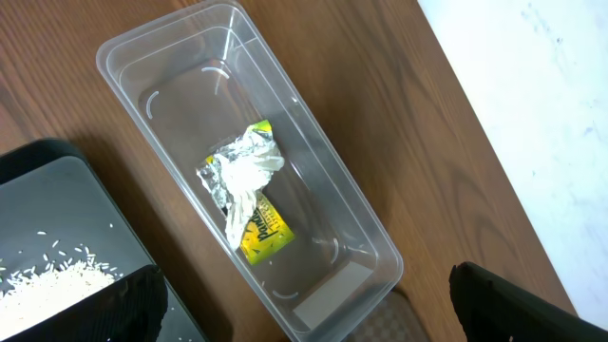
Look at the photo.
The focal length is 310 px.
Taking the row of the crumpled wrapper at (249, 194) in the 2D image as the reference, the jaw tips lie below it.
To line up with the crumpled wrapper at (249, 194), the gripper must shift left.
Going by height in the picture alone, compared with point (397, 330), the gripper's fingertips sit higher.
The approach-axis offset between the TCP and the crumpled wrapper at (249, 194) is 201 mm.
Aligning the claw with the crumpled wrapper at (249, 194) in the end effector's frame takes 57 mm left and 87 mm down.
